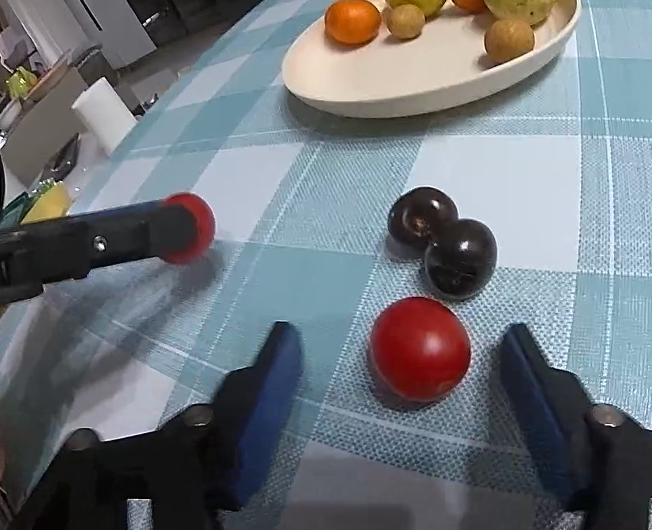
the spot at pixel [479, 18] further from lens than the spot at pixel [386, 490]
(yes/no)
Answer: Yes
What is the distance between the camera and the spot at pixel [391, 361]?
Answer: 4.5 inches
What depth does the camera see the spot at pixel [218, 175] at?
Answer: 10.2 inches
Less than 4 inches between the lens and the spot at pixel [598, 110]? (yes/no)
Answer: No
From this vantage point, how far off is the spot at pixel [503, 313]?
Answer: 5.1 inches
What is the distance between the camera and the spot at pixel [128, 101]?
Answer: 62.6 inches
